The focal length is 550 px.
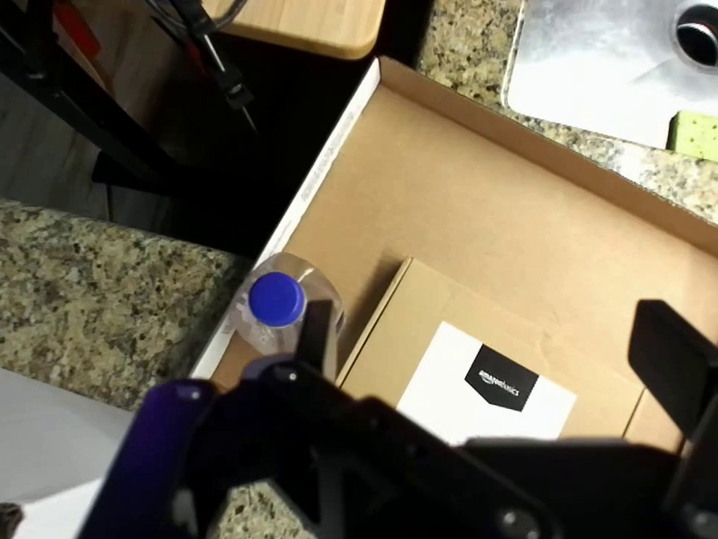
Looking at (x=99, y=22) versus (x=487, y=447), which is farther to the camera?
(x=99, y=22)

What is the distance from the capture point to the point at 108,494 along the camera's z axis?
8.4 cm

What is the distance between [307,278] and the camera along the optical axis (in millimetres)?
341

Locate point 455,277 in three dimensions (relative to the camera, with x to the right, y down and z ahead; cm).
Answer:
(8.8, 0.7, 49.0)

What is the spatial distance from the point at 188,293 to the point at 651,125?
463 mm

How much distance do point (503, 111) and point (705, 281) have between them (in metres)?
0.244

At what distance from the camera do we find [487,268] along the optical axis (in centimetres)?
49.1

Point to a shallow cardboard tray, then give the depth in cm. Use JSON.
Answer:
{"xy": [449, 164], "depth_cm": 50.8}

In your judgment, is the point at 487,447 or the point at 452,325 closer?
the point at 487,447

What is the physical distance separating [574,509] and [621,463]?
0.049ft

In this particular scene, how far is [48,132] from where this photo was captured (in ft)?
4.633

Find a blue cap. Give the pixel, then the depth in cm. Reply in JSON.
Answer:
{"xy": [277, 299], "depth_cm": 30.4}

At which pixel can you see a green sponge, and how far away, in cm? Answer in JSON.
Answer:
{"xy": [707, 137], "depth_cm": 51.4}

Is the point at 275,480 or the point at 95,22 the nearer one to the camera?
the point at 275,480

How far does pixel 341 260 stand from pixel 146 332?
0.179 m

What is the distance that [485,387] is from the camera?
0.448 metres

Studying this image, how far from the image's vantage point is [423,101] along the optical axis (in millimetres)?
512

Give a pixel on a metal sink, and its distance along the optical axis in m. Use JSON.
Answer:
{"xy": [598, 82], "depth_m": 0.527}

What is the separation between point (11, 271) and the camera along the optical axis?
0.492 meters

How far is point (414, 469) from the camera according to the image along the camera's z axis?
3.18 inches

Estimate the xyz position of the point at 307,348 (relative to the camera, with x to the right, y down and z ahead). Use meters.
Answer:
(-0.012, 0.018, 0.129)

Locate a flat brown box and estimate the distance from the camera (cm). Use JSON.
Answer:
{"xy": [388, 345], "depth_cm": 45.2}
